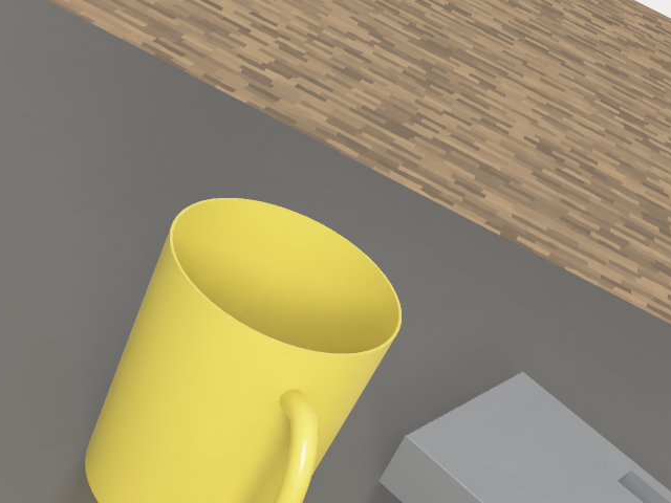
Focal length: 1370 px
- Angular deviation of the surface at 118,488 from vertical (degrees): 2
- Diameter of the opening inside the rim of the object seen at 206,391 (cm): 9.7
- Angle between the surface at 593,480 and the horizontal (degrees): 0
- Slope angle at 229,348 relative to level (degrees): 89
